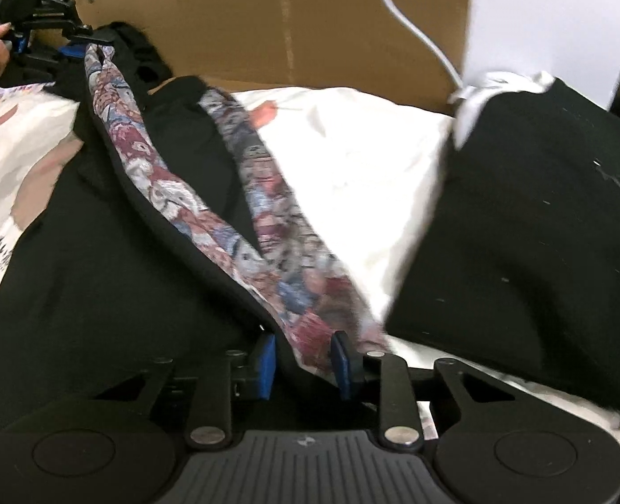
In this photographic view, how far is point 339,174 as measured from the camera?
0.28m

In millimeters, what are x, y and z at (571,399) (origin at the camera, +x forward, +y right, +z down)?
(133, 154, 85)

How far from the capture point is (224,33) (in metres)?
0.42

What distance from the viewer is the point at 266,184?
0.25m

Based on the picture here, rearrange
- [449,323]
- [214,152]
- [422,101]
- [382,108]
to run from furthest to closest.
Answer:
[422,101] > [382,108] > [214,152] > [449,323]

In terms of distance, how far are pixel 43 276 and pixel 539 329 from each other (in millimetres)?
344

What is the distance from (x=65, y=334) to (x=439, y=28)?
45.2cm

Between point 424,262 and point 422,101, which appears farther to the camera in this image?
point 422,101

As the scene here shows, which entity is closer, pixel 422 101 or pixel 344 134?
pixel 344 134

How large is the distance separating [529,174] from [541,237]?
5.5 cm

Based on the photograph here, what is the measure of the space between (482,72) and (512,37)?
6.2 cm

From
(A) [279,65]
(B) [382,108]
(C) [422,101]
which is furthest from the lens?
(A) [279,65]

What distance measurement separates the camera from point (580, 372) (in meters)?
0.13

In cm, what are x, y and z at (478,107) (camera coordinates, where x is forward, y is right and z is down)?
(26.5, 16.0, -13.9)

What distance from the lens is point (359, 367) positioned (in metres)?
0.10

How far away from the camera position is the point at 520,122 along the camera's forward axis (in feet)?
0.73

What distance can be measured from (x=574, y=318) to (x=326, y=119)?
280mm

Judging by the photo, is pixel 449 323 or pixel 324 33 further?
pixel 324 33

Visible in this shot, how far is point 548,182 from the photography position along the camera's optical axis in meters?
0.17

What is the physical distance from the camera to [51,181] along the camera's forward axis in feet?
1.05

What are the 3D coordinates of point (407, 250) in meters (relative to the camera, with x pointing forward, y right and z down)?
(0.226, 0.069, -0.002)

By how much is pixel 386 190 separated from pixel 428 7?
0.23 metres

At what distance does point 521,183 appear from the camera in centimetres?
18.3
